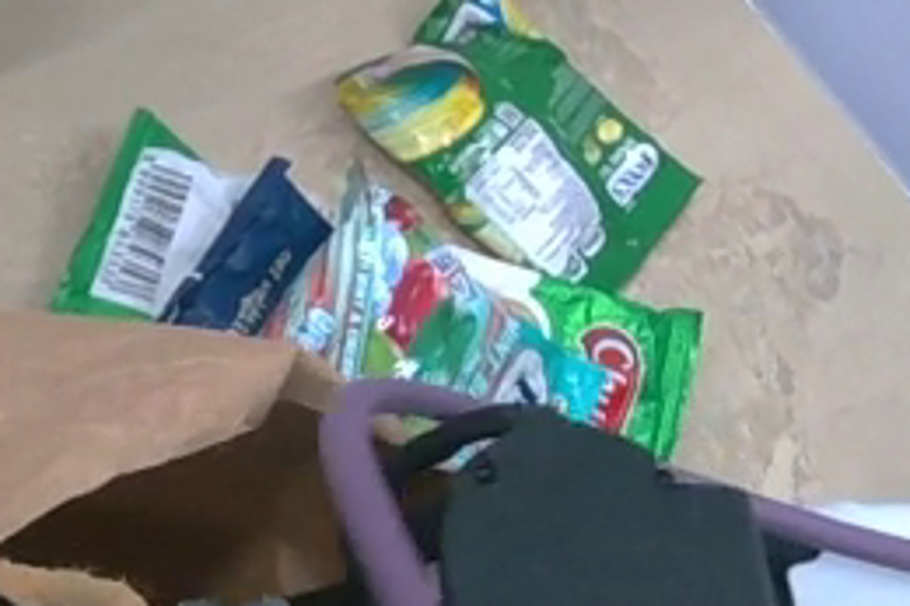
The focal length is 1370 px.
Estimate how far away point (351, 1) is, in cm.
72.0
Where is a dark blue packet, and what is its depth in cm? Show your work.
Position in the image: (271, 229)
Edges: (217, 235), (288, 286)
Size in pixels = √((288 − 217)² + (286 − 235)²) = 87 px
Physical size ≈ 3.7 cm
Distance from the camera = focal length × physical size ÷ size in pixels = 1370 × 3.7 ÷ 87 = 58.3 cm
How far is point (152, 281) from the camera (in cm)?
58.8
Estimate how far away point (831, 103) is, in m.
0.812
